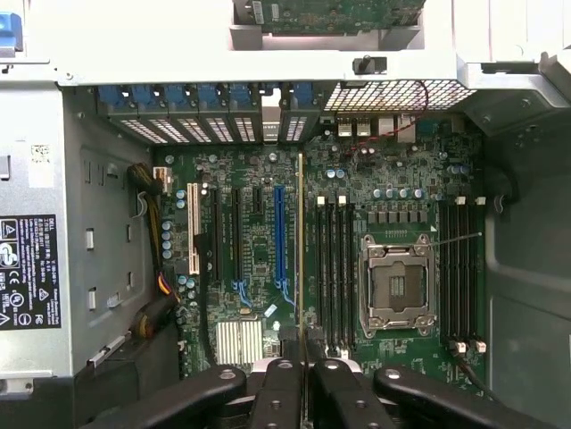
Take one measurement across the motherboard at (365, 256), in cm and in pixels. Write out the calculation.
Physical span ≈ 32.0 cm
Endpoints: (164, 265), (483, 251)
Apparent span = √((483 − 164)² + (265 − 251)²) = 319 px
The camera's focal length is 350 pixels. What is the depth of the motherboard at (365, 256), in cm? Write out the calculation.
Depth = focal length × physical span / apparent span = 350 × 32.0 / 319 = 35.1 cm
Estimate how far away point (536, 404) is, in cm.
29.1
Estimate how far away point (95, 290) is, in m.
0.227
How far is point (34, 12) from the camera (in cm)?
35.2
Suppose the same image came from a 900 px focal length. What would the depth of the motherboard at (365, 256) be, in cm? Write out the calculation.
Depth = focal length × physical span / apparent span = 900 × 32.0 / 319 = 90.3 cm
